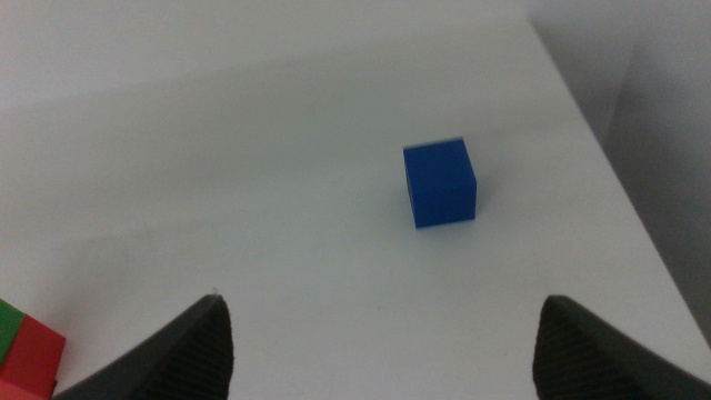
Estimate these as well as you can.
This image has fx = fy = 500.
Input: If the robot collected items in top-down order as shown in the photo, which of the blue cube at (438,166) or the green cube at (11,315) would be collected later?
Output: The green cube
Input: On the horizontal interval spanning the centers of the green cube at (11,315) and the blue cube at (438,166), which end, left or right, is the green cube at (11,315) at?
Output: Left
Input: Rotating the picture 90 degrees counterclockwise, which would sit farther left, the green cube at (11,315) or the blue cube at (438,166)?
Output: The blue cube
Input: Making a two-panel strip of the green cube at (11,315) and the blue cube at (438,166) arranged as they are in the photo, which panel goes on the left, the blue cube at (438,166) or the green cube at (11,315)?
Output: The green cube
